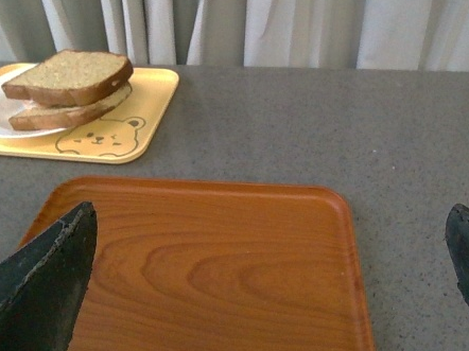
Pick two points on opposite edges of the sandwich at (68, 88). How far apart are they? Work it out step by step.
True span ≈ 14.6 cm
Edges: (16, 99), (131, 75)
Apparent span = sqrt((131 - 16)^2 + (99 - 75)^2) = 117 px
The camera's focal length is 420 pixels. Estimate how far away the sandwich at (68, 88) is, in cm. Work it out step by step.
Depth = focal length * true span / apparent span = 420 * 14.6 / 117 = 52.4 cm
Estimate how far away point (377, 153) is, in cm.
51.0
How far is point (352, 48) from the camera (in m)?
0.683
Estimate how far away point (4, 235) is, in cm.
41.5
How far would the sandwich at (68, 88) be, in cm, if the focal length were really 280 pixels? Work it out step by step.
Depth = focal length * true span / apparent span = 280 * 14.6 / 117 = 34.9 cm
